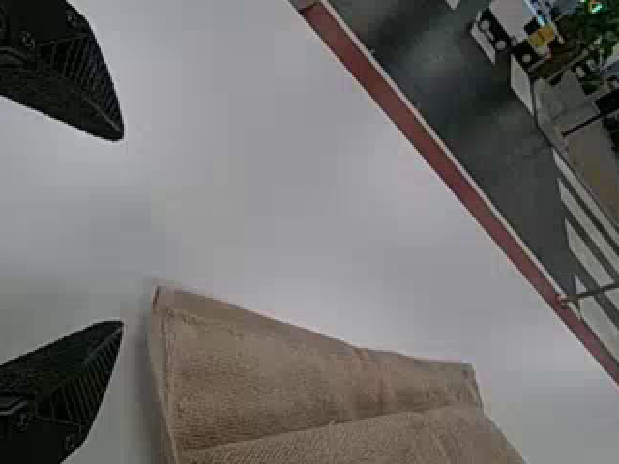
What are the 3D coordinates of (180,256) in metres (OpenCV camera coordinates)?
(-0.080, 0.015, 0.256)

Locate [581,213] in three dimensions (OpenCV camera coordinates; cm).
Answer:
(324.0, -22.1, 518.8)

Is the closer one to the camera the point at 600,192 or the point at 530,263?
the point at 530,263

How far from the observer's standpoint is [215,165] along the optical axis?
310 millimetres

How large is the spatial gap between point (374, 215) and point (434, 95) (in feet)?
11.198

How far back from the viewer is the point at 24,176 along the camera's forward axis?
211 mm

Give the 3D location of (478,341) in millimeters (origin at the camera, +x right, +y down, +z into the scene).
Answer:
(180, 117, 458)

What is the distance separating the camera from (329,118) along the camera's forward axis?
45.4 centimetres

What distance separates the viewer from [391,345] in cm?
35.6

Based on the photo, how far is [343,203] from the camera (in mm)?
401

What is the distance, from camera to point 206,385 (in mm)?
230

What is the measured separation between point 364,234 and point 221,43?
0.733 ft

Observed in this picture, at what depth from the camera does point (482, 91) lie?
4.742m

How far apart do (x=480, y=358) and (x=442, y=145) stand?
2.849m

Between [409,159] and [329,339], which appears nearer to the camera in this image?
[329,339]

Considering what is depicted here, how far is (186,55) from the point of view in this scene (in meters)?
0.342

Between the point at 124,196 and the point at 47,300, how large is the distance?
7.8 cm

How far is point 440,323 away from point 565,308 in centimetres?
342.0

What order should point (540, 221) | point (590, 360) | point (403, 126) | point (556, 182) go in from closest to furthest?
1. point (590, 360)
2. point (403, 126)
3. point (540, 221)
4. point (556, 182)

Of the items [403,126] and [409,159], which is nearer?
[409,159]

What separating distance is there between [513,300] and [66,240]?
53.7cm

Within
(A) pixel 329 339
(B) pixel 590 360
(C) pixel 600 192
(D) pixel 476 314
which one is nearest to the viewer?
(A) pixel 329 339

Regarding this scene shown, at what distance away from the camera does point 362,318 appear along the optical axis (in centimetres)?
34.7
